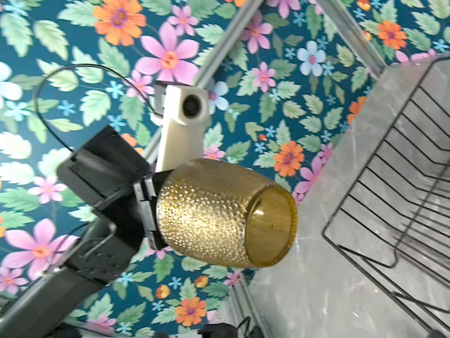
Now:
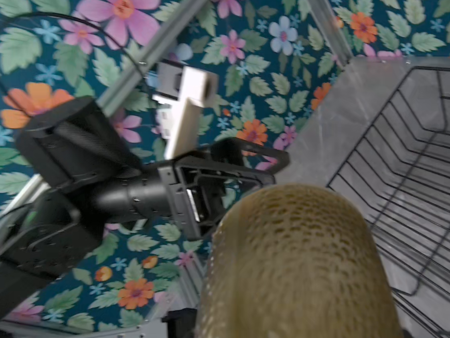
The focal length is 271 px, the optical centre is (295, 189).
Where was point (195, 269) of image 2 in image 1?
[241, 289]
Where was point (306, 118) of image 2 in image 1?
[342, 134]
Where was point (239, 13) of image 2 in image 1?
[267, 46]
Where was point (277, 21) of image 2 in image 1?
[305, 46]
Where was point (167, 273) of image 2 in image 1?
[217, 292]
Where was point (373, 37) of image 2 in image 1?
[404, 42]
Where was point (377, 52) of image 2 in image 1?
[410, 56]
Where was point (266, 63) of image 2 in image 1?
[297, 87]
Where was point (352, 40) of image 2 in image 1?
[383, 50]
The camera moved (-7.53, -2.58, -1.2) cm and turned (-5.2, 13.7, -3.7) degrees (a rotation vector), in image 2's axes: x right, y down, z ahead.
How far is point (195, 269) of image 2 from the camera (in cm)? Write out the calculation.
In image 1: (241, 289)
Lens distortion: small, but non-square pixels can throw off triangulation
Estimated depth ~ 74.7 cm
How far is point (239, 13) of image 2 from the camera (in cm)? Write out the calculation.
In image 1: (267, 46)
Lens distortion: small, but non-square pixels can throw off triangulation
Estimated depth ~ 66.4 cm
